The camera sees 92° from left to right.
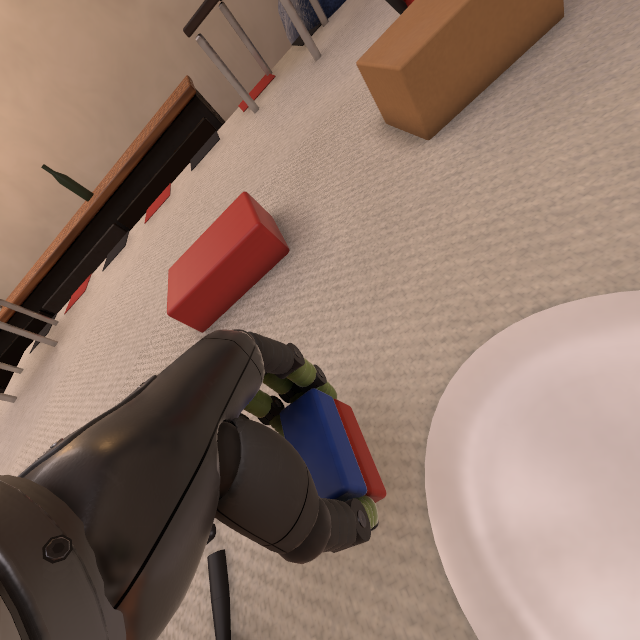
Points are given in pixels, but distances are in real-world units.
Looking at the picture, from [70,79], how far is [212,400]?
342.6 cm

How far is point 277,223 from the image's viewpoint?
62.8 cm

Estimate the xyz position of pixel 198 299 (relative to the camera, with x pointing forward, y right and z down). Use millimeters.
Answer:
(551, -216, -37)

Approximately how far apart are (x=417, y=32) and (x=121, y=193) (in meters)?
2.201

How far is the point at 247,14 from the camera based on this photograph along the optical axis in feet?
7.907

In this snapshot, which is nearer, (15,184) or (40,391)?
(40,391)

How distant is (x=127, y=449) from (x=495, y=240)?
0.355 m

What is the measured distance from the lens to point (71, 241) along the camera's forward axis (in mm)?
2061

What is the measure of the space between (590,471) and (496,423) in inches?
2.31

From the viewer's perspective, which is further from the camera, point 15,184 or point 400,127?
point 15,184

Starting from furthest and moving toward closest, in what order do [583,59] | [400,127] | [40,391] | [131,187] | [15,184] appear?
[15,184]
[131,187]
[40,391]
[400,127]
[583,59]

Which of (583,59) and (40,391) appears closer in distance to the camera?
(583,59)

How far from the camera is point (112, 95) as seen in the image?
8.057 feet

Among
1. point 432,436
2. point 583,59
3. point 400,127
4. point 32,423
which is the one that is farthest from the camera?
point 32,423

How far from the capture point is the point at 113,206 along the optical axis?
205.3 cm

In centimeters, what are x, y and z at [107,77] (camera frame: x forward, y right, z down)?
(238.3, -163.6, -186.7)

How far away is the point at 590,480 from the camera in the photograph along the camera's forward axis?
0.201 metres

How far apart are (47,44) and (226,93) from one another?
1.218 metres

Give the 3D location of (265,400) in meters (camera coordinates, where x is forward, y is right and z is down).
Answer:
(0.197, -0.035, 0.051)

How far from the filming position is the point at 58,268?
7.172 feet

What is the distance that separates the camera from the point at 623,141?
0.289 m

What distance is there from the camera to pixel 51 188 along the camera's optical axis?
2706 mm

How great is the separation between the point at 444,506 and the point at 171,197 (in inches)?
57.68
